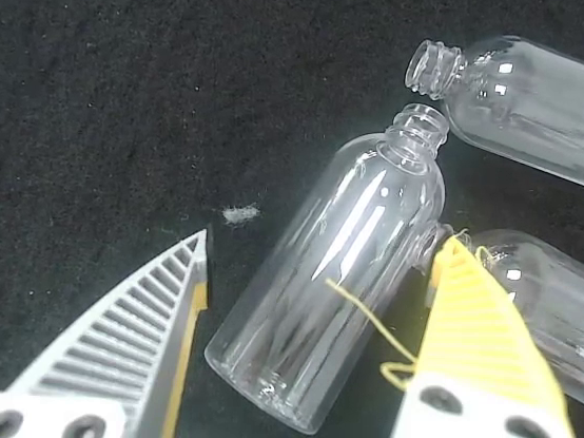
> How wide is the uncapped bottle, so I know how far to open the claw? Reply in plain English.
That'd be about 3.9 cm.
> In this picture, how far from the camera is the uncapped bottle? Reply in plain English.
I'd estimate 14.8 cm.
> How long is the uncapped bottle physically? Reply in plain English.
Approximately 11.0 cm.
